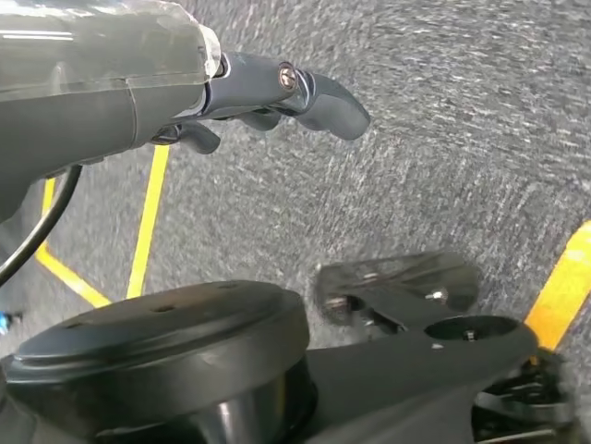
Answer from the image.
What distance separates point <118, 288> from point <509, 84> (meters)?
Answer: 0.437 m or so.
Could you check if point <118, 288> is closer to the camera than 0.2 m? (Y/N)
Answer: N
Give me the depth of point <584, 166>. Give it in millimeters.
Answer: I'd estimate 246 mm.
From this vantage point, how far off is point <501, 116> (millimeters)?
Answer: It's 264 mm away.
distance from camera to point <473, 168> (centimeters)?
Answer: I'd say 27.4 cm.
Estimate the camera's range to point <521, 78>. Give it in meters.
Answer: The depth is 0.257 m.
